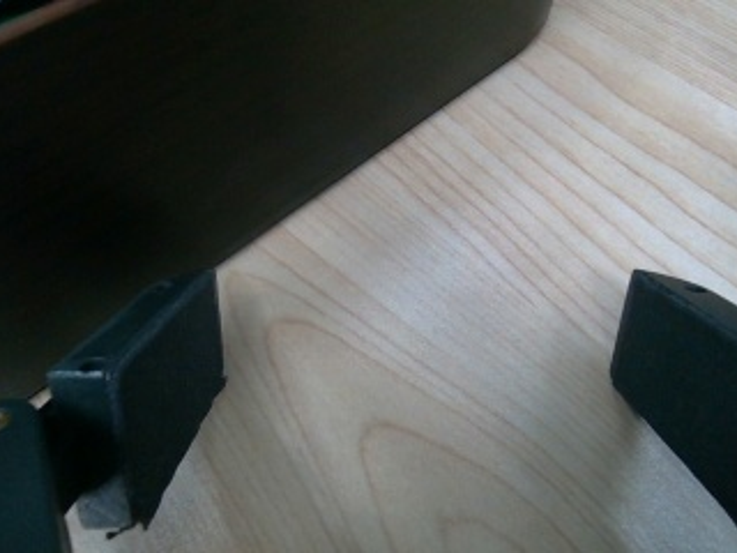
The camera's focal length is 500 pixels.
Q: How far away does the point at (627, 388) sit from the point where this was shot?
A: 9.1 centimeters
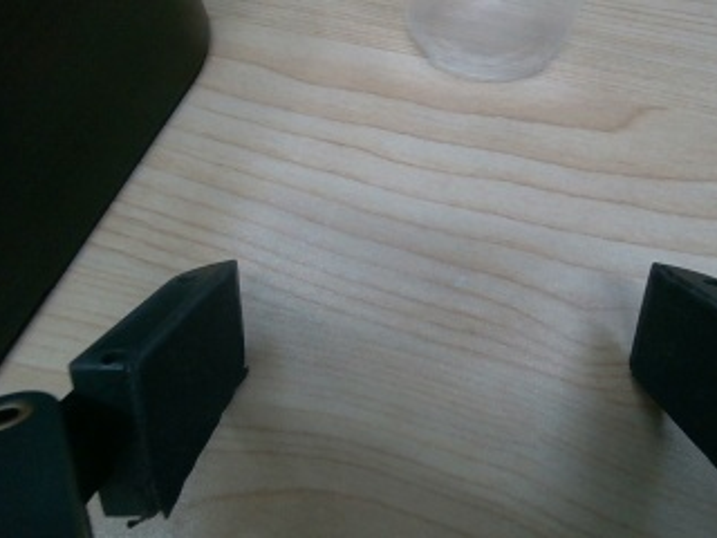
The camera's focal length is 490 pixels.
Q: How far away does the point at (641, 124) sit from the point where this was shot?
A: 12.6 centimeters
